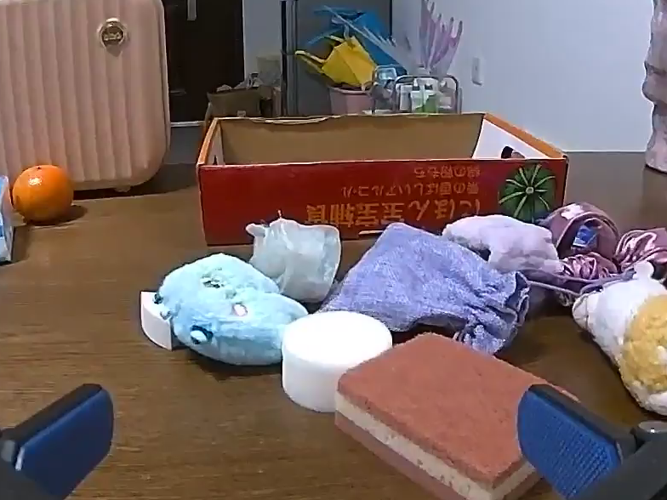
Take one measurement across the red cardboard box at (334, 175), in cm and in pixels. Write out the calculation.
Real size ≈ 32.0 cm
Endpoints: (198, 183), (566, 164)
Size in pixels = √((566 - 198)² + (183 - 164)²) = 368 px
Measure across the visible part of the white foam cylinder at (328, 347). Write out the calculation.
Real size ≈ 6.0 cm
Endpoints: (286, 394), (359, 314)
Size in pixels = √((359 - 286)² + (394 - 314)²) = 108 px
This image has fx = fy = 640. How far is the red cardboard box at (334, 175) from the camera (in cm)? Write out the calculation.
Distance = focal length · real size / size in pixels = 640 · 32.0 / 368 = 55.7 cm
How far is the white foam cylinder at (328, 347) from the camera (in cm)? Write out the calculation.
Distance = focal length · real size / size in pixels = 640 · 6.0 / 108 = 35.6 cm
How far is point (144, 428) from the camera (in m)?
0.304
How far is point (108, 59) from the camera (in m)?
0.620
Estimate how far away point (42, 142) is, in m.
0.637
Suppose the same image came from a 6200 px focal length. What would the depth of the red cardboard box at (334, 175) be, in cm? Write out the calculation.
Distance = focal length · real size / size in pixels = 6200 · 32.0 / 368 = 539.1 cm
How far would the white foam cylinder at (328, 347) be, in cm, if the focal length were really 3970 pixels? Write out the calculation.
Distance = focal length · real size / size in pixels = 3970 · 6.0 / 108 = 220.6 cm
